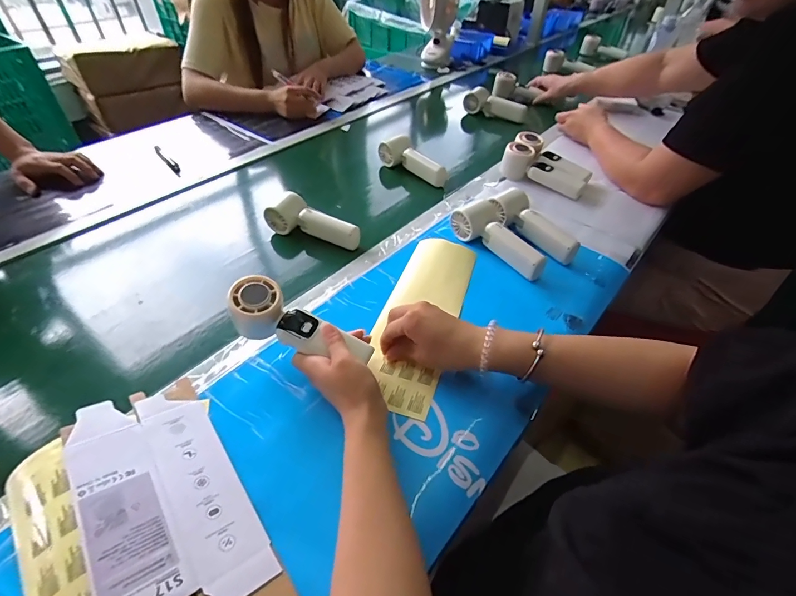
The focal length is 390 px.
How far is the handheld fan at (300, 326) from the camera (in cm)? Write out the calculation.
Edges: (237, 279), (365, 364)
True span ≈ 17.2 cm
Span in pixels = sqrt((365 - 237)^2 + (364 - 279)^2) = 154 px
Depth = focal length * true span / span in pixels = 390 * 17.2 / 154 = 43.6 cm
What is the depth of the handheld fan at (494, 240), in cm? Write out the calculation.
Edges: (455, 209), (546, 262)
True span ≈ 16.1 cm
Span in pixels = sqrt((546 - 455)^2 + (262 - 209)^2) = 105 px
Depth = focal length * true span / span in pixels = 390 * 16.1 / 105 = 59.8 cm
